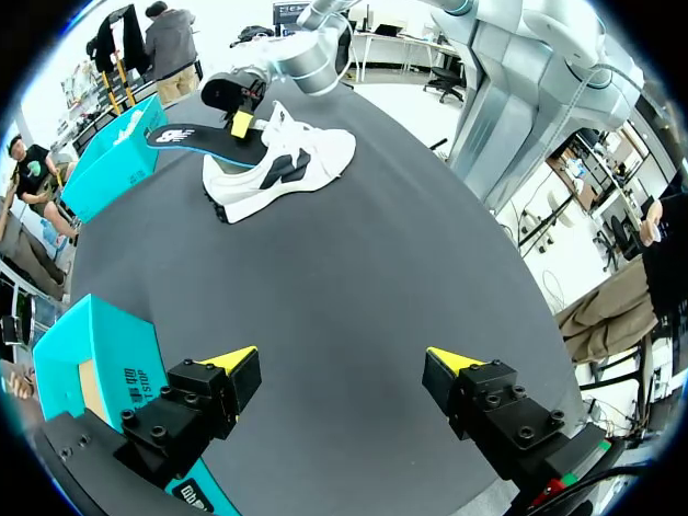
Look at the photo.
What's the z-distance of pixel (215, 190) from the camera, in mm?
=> 309 millimetres
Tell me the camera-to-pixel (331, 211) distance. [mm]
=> 378 millimetres
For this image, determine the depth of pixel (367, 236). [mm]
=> 361 millimetres
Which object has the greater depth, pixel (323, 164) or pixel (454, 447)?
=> pixel (323, 164)
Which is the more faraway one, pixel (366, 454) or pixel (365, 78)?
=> pixel (365, 78)
